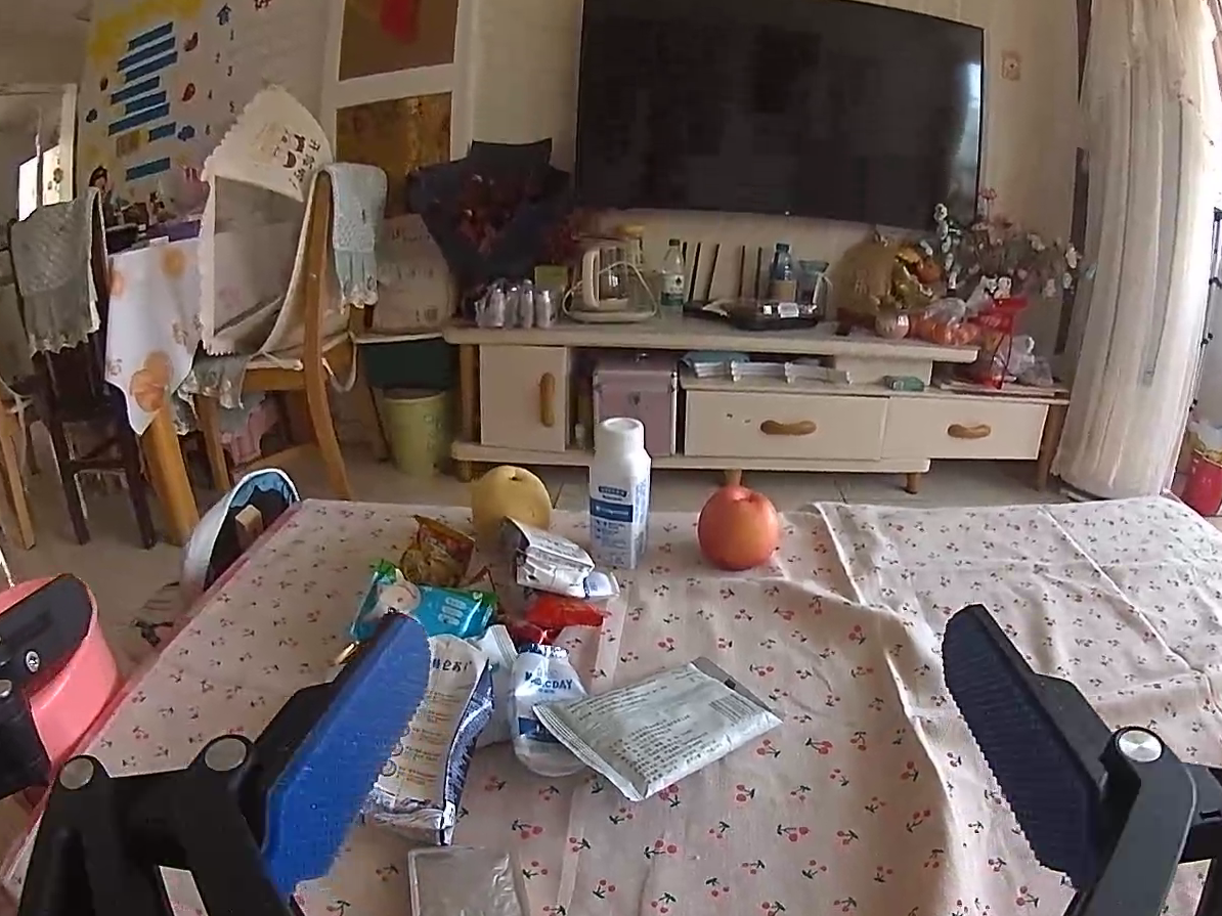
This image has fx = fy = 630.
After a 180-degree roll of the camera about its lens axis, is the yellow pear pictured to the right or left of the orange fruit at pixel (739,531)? right
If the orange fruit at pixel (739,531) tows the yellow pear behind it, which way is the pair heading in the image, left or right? right
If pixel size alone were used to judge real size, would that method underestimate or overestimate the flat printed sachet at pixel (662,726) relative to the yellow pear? overestimate
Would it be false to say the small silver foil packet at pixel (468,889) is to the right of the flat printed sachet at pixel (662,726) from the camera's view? yes
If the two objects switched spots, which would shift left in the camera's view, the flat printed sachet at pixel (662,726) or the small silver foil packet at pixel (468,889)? the flat printed sachet
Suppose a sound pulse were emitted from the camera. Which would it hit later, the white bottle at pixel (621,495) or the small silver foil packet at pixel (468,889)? the white bottle
